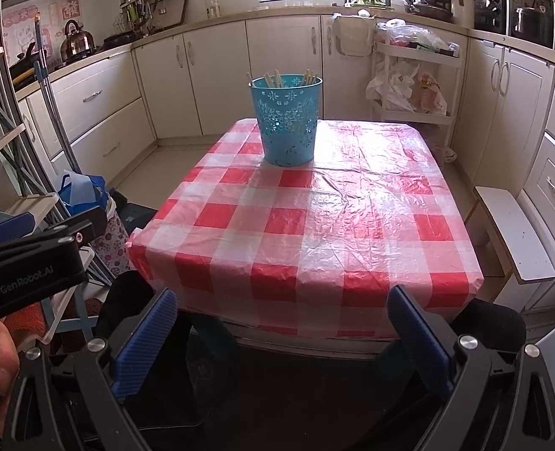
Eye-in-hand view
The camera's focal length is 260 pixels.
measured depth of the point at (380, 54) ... 0.891 m.
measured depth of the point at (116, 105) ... 1.169 m.
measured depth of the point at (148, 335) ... 0.084 m.
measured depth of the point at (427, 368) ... 0.071 m.
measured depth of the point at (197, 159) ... 1.438 m.
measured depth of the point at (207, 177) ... 0.484 m.
